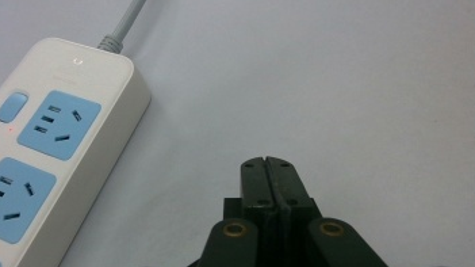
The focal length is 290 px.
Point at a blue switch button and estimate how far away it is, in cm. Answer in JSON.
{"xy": [14, 103], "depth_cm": 15.9}
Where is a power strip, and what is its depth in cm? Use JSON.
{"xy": [38, 148], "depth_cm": 14.7}
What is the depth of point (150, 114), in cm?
18.4
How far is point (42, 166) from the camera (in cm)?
14.3
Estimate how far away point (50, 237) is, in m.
0.139
